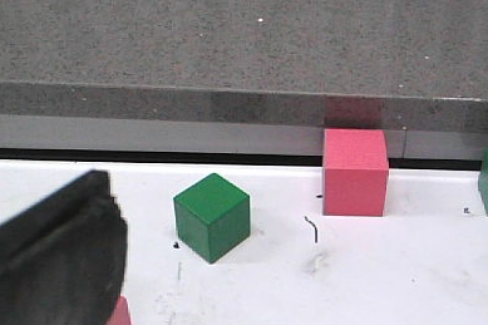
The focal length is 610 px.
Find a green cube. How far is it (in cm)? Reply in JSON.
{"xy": [212, 210], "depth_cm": 52.7}
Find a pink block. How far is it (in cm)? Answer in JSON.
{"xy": [355, 153], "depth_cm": 58.0}
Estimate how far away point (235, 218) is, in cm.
53.9
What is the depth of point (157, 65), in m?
0.628
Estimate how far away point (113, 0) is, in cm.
74.6
